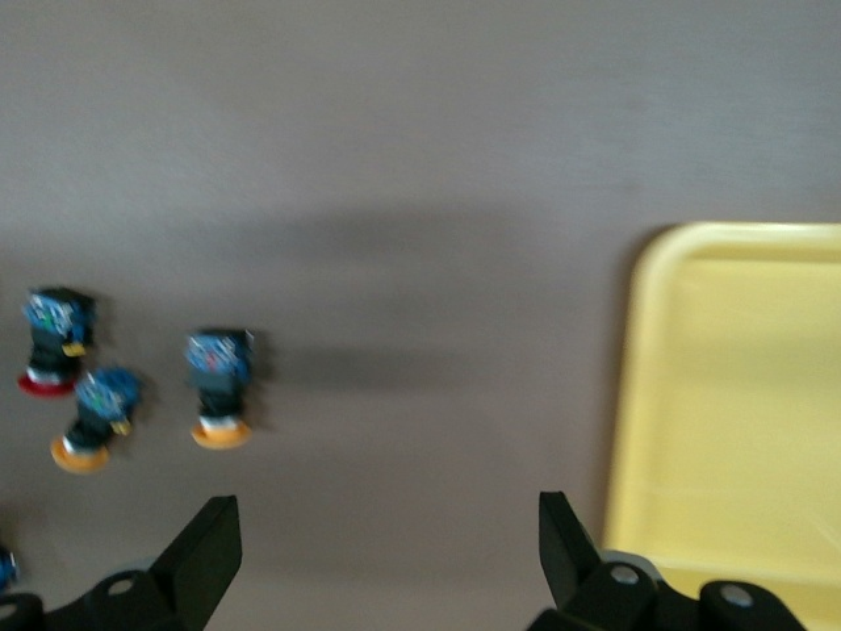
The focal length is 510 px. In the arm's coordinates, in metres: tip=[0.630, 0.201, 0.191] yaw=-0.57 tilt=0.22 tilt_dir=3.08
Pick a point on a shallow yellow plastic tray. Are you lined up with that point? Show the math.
Shallow yellow plastic tray: pixel (726, 476)
Going straight down, the gripper lands at: (457, 344)
Gap right in the image ≈ 0.180 m
Gap up in the image ≈ -0.086 m
Image right, in the arm's axes = (cos(yaw), sin(yaw)) = (cos(-0.57), sin(-0.57)) = (0.842, -0.540)
Image up, in the arm's axes = (-sin(yaw), cos(yaw)) = (0.540, 0.842)
Move = gap right * image right + gap up * image up = 0.180 * (0.842, -0.540) + (-0.086) * (0.540, 0.842) = (0.105, -0.170) m
Goal = tip + move = (0.630, 0.201) + (0.105, -0.170) = (0.735, 0.031) m
Distance to move = sqrt(0.105^2 + (-0.170)^2) = 0.200 m
Lined up (within 0.02 m)? 0.200 >= 0.02, so no
